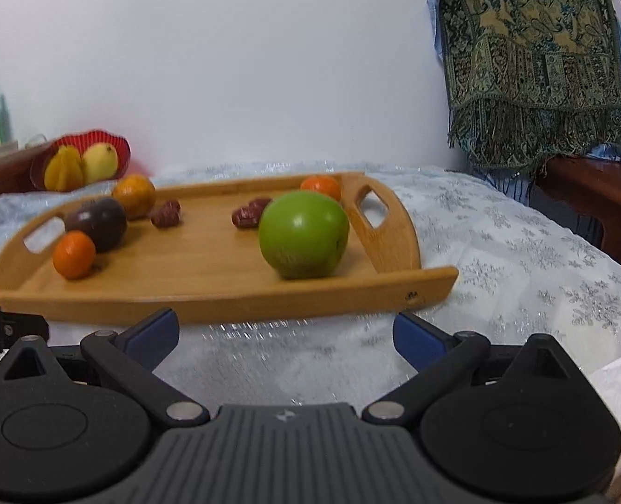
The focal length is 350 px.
distance from camera to pixel (447,405) ... 60 millimeters
distance from camera to pixel (232,41) ... 628 millimeters
distance from camera to pixel (163,113) ... 682 millimeters
